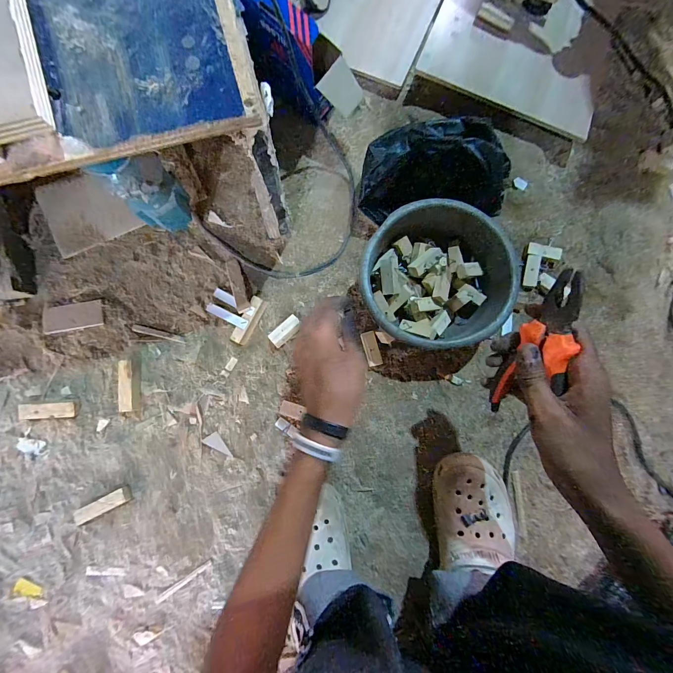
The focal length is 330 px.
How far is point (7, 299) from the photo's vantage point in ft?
1.635

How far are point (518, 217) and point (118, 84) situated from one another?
562 mm

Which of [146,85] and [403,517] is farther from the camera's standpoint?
[403,517]

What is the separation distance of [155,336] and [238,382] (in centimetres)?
15.5

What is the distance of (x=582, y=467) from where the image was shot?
0.825 ft

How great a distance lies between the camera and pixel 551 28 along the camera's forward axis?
55.7 cm

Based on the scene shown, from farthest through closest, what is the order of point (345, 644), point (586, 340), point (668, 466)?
1. point (668, 466)
2. point (345, 644)
3. point (586, 340)

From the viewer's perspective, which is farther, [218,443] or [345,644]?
[218,443]

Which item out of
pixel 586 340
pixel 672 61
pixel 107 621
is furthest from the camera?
pixel 672 61

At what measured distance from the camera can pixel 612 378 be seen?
0.529 meters

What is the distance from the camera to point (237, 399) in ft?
1.626

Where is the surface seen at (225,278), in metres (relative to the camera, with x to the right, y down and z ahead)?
(-0.177, -0.093, 0.531)

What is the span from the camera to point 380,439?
0.485m

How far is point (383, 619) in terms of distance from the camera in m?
0.361

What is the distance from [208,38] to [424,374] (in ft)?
1.507

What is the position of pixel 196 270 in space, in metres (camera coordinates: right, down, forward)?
(-0.225, -0.106, 0.534)

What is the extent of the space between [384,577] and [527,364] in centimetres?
37.3

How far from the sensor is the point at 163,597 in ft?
1.513

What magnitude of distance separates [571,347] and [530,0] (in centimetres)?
65.1

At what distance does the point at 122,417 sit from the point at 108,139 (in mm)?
387

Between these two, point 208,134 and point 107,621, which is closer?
point 208,134

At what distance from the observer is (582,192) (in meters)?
0.549

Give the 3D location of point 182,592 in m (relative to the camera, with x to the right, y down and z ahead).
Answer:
(-0.215, 0.357, 0.463)
